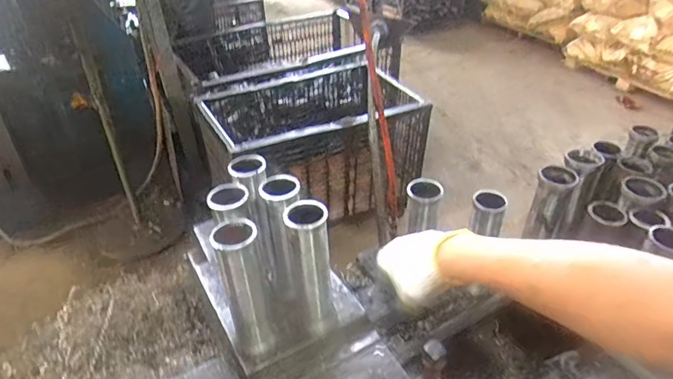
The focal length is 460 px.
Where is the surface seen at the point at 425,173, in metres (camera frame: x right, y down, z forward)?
(0.518, -0.093, 2.689)

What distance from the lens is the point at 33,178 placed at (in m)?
2.06

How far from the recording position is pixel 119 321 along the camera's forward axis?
125.2 centimetres

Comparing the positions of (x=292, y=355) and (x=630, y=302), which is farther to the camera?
(x=292, y=355)

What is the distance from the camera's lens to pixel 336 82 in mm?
2134

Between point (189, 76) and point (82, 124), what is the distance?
53.9 centimetres

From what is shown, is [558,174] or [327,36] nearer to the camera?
[558,174]

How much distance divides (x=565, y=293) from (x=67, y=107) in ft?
7.19

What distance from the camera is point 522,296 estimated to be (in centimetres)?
40.6

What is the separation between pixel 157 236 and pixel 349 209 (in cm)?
91.3

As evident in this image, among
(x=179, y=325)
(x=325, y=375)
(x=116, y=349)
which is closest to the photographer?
(x=325, y=375)

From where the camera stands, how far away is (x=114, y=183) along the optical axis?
85.97 inches

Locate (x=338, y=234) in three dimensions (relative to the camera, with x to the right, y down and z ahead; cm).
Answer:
(0.8, 20.2, 206.6)

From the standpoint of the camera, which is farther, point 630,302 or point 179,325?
point 179,325

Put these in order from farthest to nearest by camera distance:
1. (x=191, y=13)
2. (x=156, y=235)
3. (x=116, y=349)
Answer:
(x=191, y=13)
(x=156, y=235)
(x=116, y=349)

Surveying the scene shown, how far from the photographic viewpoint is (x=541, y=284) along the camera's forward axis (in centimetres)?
38.8

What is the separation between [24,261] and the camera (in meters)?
2.02

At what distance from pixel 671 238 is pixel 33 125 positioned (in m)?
2.26

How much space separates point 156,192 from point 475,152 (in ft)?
5.47

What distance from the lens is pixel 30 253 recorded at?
207.7 centimetres

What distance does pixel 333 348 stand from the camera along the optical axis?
61.2cm

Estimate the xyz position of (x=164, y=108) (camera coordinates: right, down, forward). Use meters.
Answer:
(-0.778, -0.364, 2.083)

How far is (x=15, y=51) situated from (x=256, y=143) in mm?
1218
